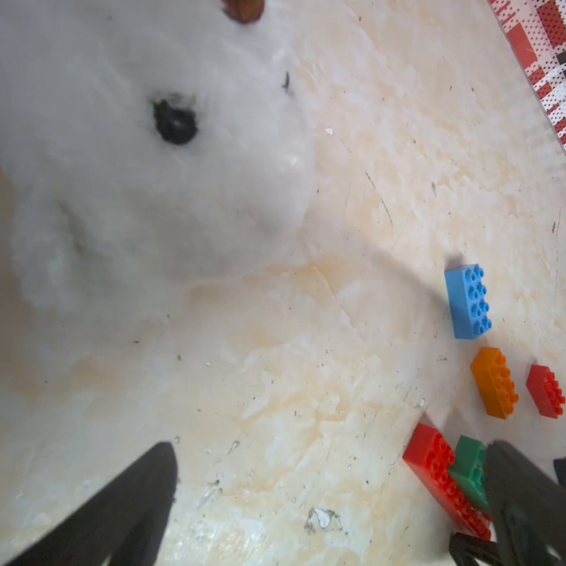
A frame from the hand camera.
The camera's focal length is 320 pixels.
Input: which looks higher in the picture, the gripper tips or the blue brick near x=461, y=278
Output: The blue brick near x=461, y=278
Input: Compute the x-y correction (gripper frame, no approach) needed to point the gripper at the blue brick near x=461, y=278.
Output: Right: 12.4 centimetres, down: 4.5 centimetres
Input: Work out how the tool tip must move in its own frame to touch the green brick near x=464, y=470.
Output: Right: 11.1 centimetres, down: 16.0 centimetres, forward: 10.4 centimetres
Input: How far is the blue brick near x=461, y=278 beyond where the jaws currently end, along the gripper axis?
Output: Around 20.4 centimetres
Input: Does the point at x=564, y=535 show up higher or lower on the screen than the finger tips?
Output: Lower
